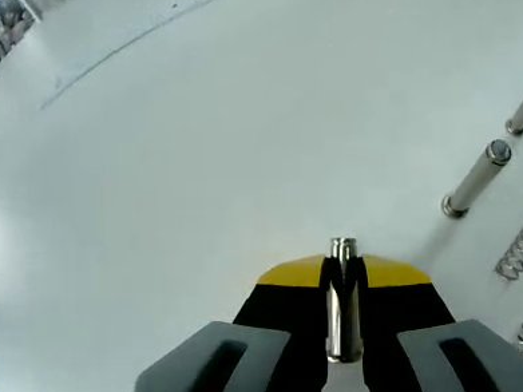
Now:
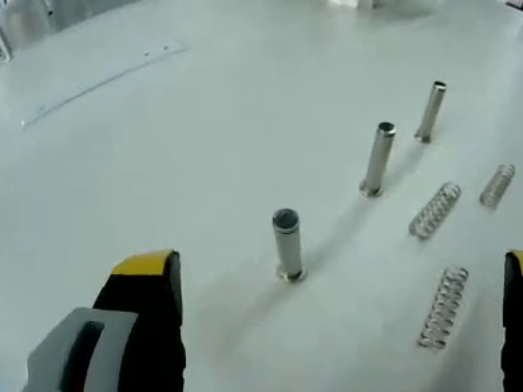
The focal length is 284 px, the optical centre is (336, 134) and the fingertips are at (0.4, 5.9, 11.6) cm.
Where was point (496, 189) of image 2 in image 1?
out of view
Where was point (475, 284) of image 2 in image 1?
out of view
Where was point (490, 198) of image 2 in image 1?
out of view
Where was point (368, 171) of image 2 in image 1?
[457, 190]
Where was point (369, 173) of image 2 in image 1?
[459, 192]
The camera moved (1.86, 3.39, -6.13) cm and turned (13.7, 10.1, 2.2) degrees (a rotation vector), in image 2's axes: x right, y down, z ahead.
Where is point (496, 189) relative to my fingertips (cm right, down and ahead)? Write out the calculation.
Match in image 1: out of view, so can't triangulate
Estimated depth ≈ 20.3 cm
Right of the camera ≈ 13.2 cm
Down from the camera ≈ 4.5 cm
From the fingertips = (right, down, depth) − fingertips = (13.2, 4.5, 20.3) − (0.4, 5.9, 11.6) = (12.8, -1.4, 8.7) cm
Would the fingertips close on that exact spot? no
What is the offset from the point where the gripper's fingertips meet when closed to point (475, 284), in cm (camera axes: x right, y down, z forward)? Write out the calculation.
Match in image 1: out of view, so can't triangulate
Estimated depth ≈ 14.8 cm
Right of the camera ≈ 9.0 cm
Down from the camera ≈ 9.7 cm
From the fingertips = (right, down, depth) − fingertips = (9.0, 9.7, 14.8) − (0.4, 5.9, 11.6) = (8.6, 3.8, 3.2) cm
Would the fingertips close on that exact spot? no
